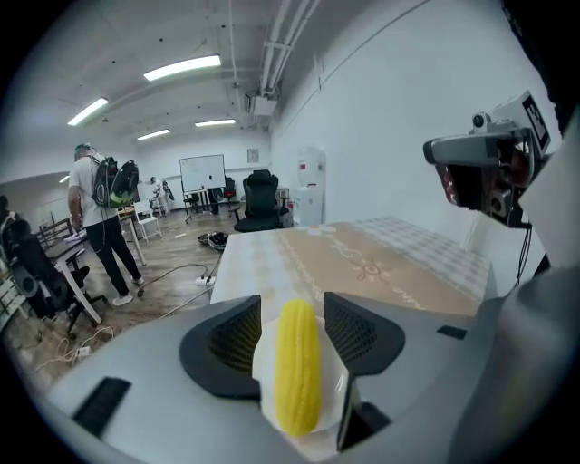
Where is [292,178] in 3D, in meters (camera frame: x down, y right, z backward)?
(-1.043, 0.017, -2.668)

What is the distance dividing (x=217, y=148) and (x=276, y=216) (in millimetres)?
4370

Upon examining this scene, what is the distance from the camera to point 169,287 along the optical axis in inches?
45.83

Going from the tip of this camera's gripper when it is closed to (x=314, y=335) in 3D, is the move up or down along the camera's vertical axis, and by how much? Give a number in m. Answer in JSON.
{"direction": "down", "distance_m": 0.067}

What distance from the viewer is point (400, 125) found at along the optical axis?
57.1 centimetres

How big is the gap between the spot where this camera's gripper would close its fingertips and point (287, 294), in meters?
0.16

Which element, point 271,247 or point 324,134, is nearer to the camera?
point 271,247

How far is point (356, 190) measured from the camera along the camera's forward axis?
106.3 centimetres

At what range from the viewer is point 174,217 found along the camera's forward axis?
3784mm

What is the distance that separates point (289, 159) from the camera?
8.761ft

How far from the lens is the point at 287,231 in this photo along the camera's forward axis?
0.56 metres

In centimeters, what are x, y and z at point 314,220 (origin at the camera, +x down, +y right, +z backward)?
(-12.1, 27.5, -165.3)

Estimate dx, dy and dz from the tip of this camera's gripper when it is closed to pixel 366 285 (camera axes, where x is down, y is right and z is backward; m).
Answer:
(0.065, 0.153, -0.151)

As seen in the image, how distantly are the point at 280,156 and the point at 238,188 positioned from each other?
232.3 centimetres

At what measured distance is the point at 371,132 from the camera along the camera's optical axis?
0.79 meters

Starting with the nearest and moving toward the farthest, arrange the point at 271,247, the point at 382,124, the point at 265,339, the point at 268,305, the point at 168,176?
1. the point at 265,339
2. the point at 268,305
3. the point at 271,247
4. the point at 382,124
5. the point at 168,176

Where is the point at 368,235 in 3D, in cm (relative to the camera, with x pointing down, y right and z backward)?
(1.9, 30.8, -50.8)

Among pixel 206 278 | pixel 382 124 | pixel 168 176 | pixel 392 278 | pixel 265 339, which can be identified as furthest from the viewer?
pixel 168 176

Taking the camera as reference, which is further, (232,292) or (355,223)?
(355,223)

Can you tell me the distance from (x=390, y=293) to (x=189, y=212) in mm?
5571

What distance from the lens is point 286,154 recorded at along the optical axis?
280.5 centimetres

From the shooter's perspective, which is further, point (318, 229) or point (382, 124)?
point (382, 124)

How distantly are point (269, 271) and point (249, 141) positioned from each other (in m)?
5.49

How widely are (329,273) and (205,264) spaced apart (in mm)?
1829

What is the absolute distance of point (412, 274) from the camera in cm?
27.4

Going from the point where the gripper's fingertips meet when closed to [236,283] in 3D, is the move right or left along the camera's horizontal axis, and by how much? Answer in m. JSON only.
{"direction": "left", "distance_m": 0.130}

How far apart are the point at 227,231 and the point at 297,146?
6.901ft
